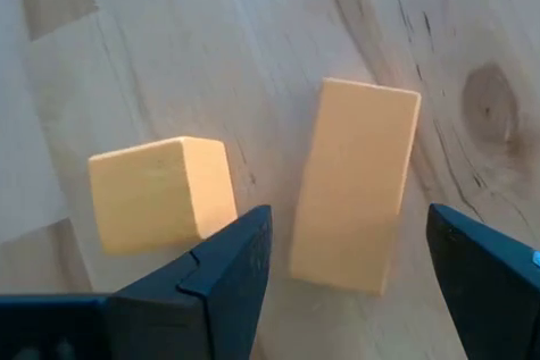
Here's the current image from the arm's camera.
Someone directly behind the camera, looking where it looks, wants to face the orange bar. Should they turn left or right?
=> right
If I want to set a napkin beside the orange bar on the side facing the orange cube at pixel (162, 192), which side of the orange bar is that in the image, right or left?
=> left
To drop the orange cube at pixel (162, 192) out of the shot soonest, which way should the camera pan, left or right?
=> right
